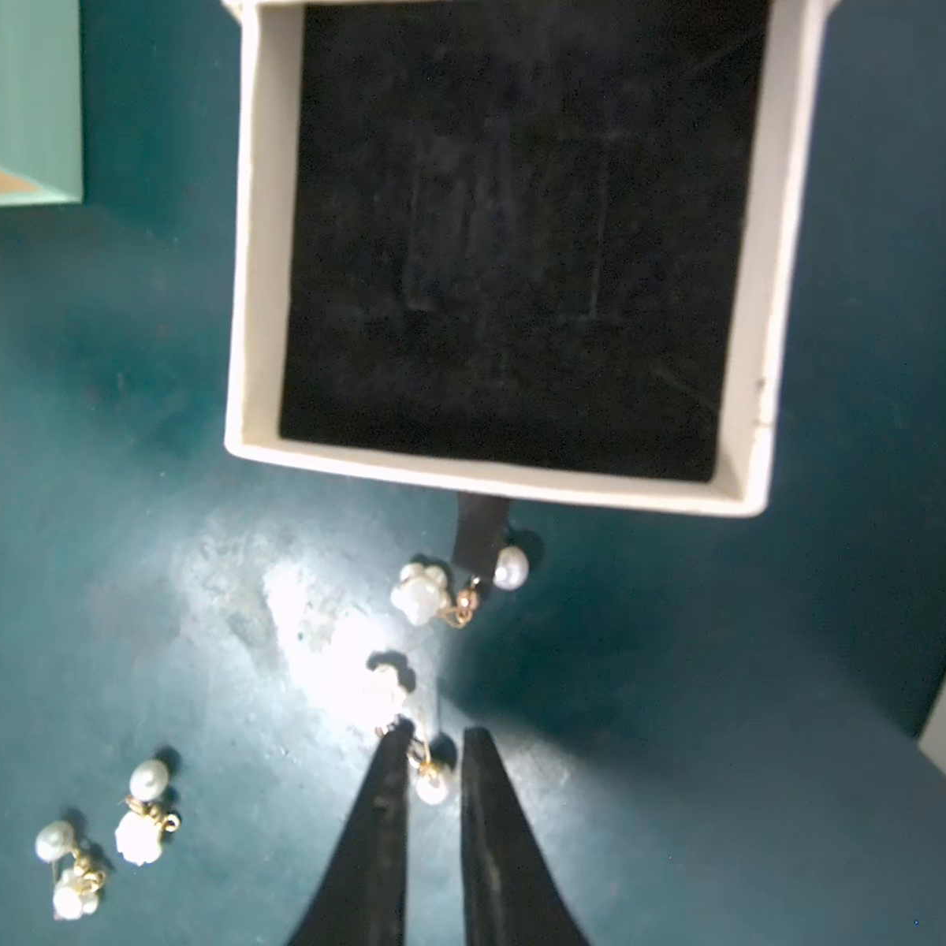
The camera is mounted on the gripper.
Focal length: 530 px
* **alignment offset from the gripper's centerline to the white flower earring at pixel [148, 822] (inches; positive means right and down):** [-2.6, 1.7]
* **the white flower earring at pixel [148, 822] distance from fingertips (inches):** 3.2
